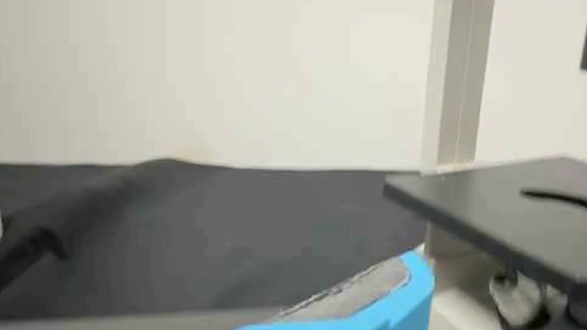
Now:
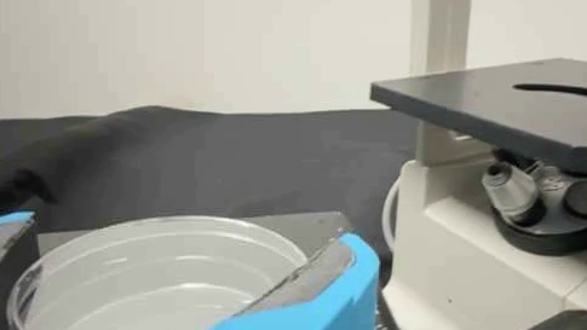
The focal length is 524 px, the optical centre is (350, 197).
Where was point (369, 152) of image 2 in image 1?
[376, 219]
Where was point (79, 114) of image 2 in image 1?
[94, 161]
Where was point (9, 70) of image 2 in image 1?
[30, 117]
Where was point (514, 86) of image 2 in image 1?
[522, 191]
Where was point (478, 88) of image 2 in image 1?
[487, 194]
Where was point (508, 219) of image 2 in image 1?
[513, 324]
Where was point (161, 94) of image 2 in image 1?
[176, 147]
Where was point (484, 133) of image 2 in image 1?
[492, 248]
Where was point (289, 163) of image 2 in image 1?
[297, 226]
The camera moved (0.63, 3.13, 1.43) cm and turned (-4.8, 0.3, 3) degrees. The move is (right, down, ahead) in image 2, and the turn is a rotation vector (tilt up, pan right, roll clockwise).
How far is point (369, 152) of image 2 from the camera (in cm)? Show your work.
In image 1: (376, 219)
Lens distortion: small
Corrected for the turn = (376, 219) rotated by (4.8, -0.3, -3) degrees = (373, 174)
Parallax in y = 174 − 152 = 22 px
Pixels from centre = 174 − 197 = -23 px
Depth = (focal length × move down − pixels from centre × move ahead) ÷ parallax = (524 × 3.13 − (-23) × 1.43) ÷ 22 = (1640.12 − (-32.89)) ÷ 22 = 1673.01 ÷ 22 = 76.0 cm
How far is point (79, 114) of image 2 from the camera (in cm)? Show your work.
In image 1: (94, 161)
Lens distortion: small
Corrected for the turn = (94, 161) rotated by (4.8, -0.3, -3) degrees = (86, 130)
Parallax in y = 130 − 114 = 16 px
Pixels from centre = 130 − 197 = -67 px
Depth = (focal length × move down − pixels from centre × move ahead) ÷ parallax = (524 × 3.13 − (-67) × 1.43) ÷ 16 = (1640.12 − (-95.81)) ÷ 16 = 1735.93 ÷ 16 = 108.5 cm
